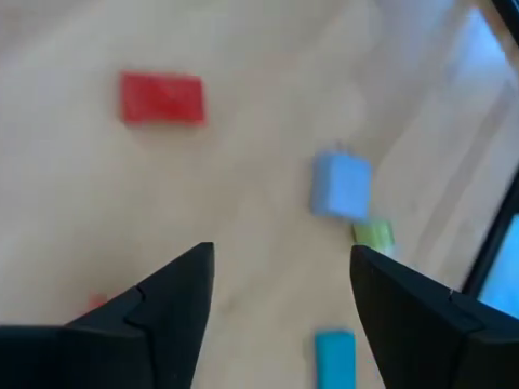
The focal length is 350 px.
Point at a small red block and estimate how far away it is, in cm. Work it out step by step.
Position in the image: (162, 97)
Opposite edges: (121, 97), (202, 97)
Apparent size = 202 - 121 = 81 px
Actual size: about 6.0 cm
Distance from the camera = focal length * actual size / apparent size = 350 * 6.0 / 81 = 25.9 cm
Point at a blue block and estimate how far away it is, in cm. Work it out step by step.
Position in the image: (343, 171)
Opposite edges: (338, 216), (345, 153)
Apparent size = sqrt((345 - 338)^2 + (216 - 153)^2) = 63 px
Actual size: about 5.7 cm
Distance from the camera = focal length * actual size / apparent size = 350 * 5.7 / 63 = 31.7 cm
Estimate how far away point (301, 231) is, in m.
0.321
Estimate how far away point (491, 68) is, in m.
0.479
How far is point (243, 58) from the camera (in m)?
0.309
